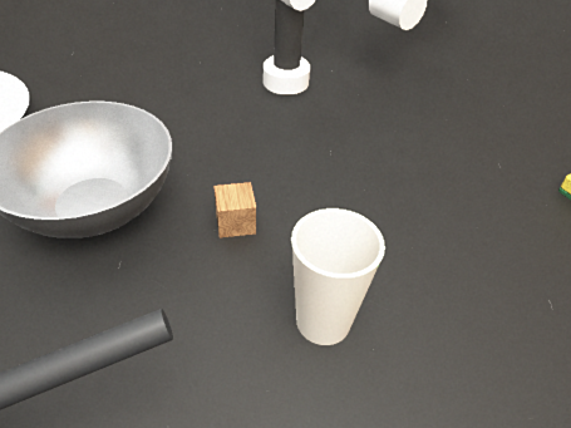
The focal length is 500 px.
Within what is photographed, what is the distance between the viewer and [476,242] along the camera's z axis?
0.55 metres

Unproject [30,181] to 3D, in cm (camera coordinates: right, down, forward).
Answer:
(-28.9, -3.7, 55.0)

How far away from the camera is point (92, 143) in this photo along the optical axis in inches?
23.32

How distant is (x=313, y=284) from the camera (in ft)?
1.24

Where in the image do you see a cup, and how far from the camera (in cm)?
(333,252), 43.8 cm

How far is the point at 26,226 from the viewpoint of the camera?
1.492ft

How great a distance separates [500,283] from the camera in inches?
20.00

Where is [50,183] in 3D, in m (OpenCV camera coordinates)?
(-0.274, -0.035, 0.566)

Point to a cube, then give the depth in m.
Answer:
[235,210], 0.508 m

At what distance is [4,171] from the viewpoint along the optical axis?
526 millimetres

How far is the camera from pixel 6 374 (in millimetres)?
299

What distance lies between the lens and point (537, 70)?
827 millimetres
